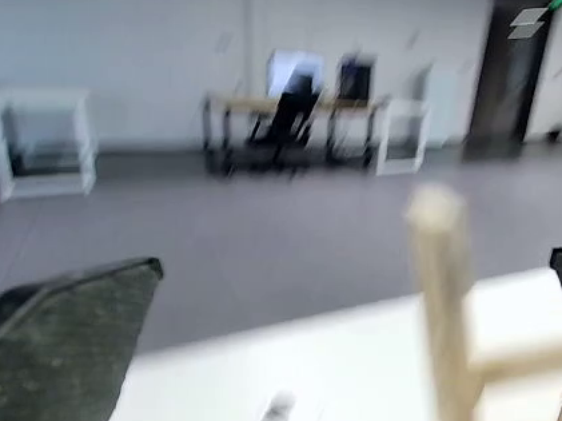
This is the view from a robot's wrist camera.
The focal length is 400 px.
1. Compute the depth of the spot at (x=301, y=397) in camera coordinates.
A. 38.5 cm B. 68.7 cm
A. 38.5 cm
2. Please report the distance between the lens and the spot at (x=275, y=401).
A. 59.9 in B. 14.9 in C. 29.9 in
B. 14.9 in
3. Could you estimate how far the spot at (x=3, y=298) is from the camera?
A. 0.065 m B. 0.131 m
A. 0.065 m
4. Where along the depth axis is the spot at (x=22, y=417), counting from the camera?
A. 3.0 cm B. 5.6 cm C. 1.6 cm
B. 5.6 cm
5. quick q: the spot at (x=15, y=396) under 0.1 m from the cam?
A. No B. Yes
B. Yes
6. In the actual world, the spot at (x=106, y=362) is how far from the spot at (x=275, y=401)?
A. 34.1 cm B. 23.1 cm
A. 34.1 cm
